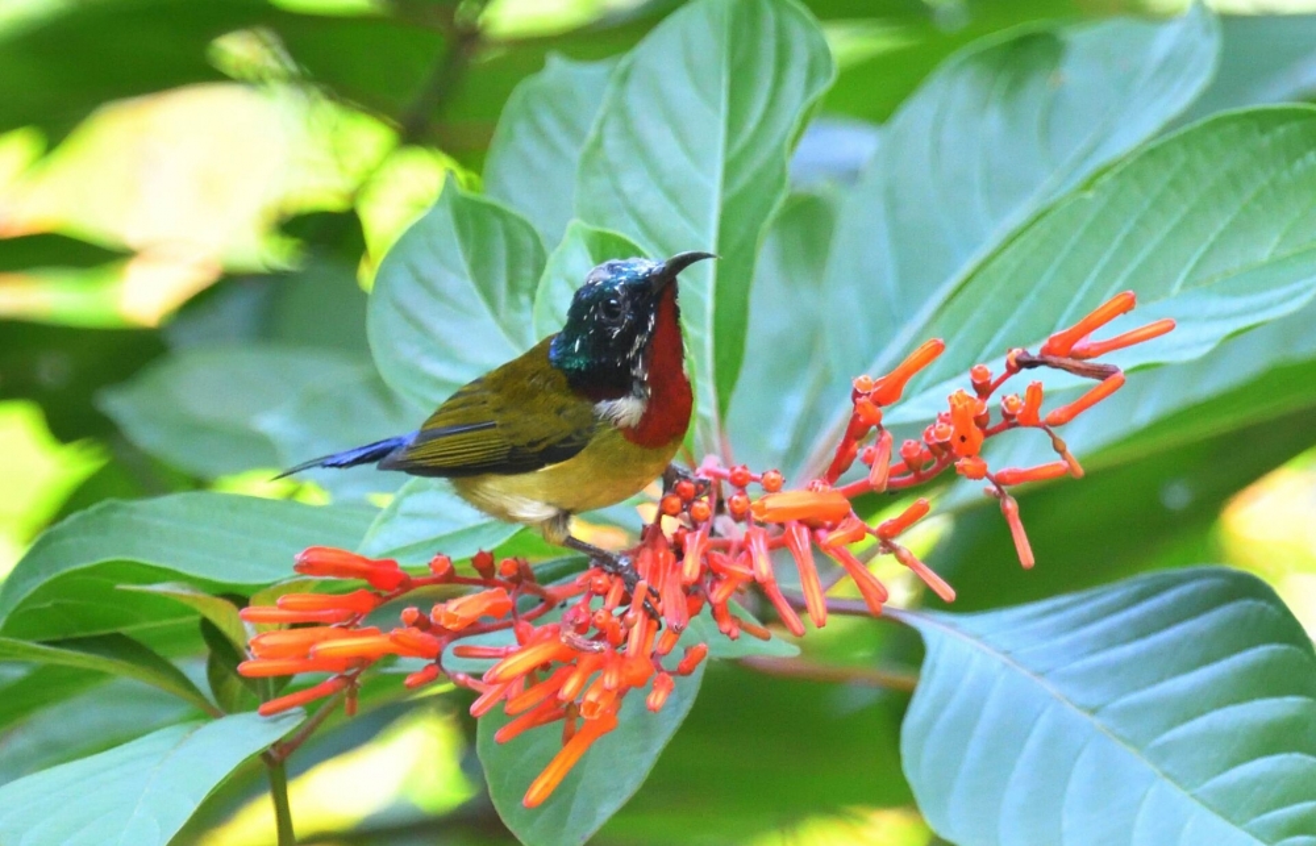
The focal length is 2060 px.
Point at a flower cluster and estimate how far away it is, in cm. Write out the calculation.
Position in the image: (674, 563)
Edge pixels: (266, 708), (1167, 326)
Size in the image = √((1167 − 266)² + (708 − 326)²) = 979 px
Actual size ≈ 15.4 cm
Depth = focal length × actual size ÷ size in the image = 2060 × 15.4 ÷ 979 = 32.4 cm
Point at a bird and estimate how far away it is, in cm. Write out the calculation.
Position in the image: (565, 413)
Edge pixels: (280, 476), (715, 255)
Size in the image = √((715 − 280)² + (476 − 255)²) = 488 px
Actual size ≈ 9.1 cm
Depth = focal length × actual size ÷ size in the image = 2060 × 9.1 ÷ 488 = 38.4 cm
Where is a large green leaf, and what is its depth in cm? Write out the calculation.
Position in the image: (787, 341)
Edge pixels: (769, 465), (806, 196)
Size in the image = √((806 − 769)² + (465 − 196)²) = 272 px
Actual size ≈ 6.0 cm
Depth = focal length × actual size ÷ size in the image = 2060 × 6.0 ÷ 272 = 45.4 cm
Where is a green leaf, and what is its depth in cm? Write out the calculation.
Position in the image: (996, 163)
Edge pixels: (828, 305), (1199, 8)
Size in the image = √((1199 − 828)² + (305 − 8)²) = 475 px
Actual size ≈ 9.6 cm
Depth = focal length × actual size ÷ size in the image = 2060 × 9.6 ÷ 475 = 41.6 cm
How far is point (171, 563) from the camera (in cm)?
35.0
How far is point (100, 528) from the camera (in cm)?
35.8
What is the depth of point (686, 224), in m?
0.395
